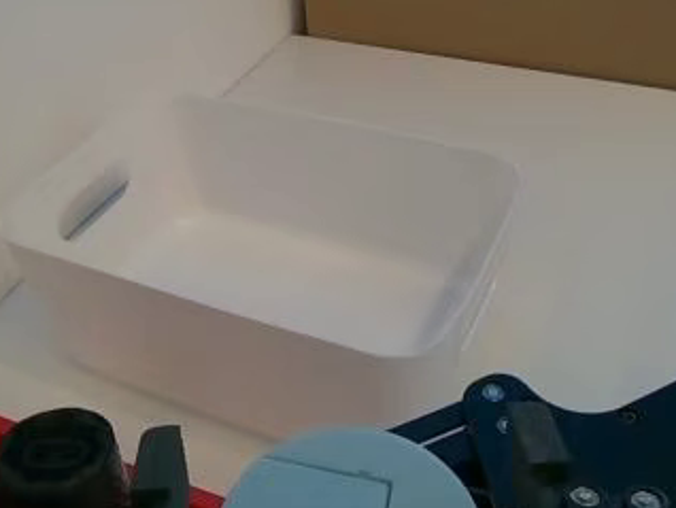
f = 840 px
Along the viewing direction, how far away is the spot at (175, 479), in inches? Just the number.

6.7

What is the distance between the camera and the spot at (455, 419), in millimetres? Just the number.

224

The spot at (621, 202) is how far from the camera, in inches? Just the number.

27.3

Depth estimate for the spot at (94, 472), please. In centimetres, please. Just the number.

32.5

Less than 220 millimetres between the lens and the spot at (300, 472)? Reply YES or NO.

YES

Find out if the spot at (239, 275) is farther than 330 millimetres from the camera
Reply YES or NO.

YES

